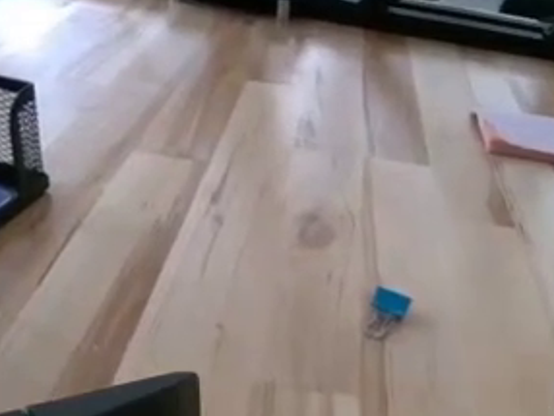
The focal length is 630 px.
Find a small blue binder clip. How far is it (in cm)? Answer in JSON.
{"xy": [390, 304], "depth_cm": 27.9}
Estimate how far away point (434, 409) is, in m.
0.242
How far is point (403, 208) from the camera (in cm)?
36.5
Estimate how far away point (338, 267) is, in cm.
30.6
